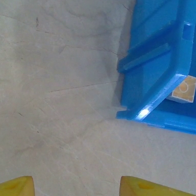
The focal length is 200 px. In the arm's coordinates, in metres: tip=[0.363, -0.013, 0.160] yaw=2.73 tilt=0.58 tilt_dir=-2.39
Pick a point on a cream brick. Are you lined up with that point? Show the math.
Cream brick: at (184, 88)
Spot straight below the gripper: (45, 151)
Error right in the image ≈ 0.165 m
Error up in the image ≈ 0.073 m
Image right, in the arm's axes = (cos(yaw), sin(yaw)) = (cos(2.73), sin(2.73)) = (-0.916, 0.400)
Image up, in the arm's axes = (-sin(yaw), cos(yaw)) = (-0.400, -0.916)
Move = error right × image right + error up × image up = 0.165 × (-0.916, 0.400) + 0.073 × (-0.400, -0.916) = (-0.180, -0.001) m
Goal = tip + move = (0.363, -0.013) + (-0.180, -0.001) = (0.183, -0.014) m
Distance to move = √((-0.180)² + (-0.001)²) = 0.180 m
Lined up (within 0.02 m)? 0.180 ≥ 0.02, so no
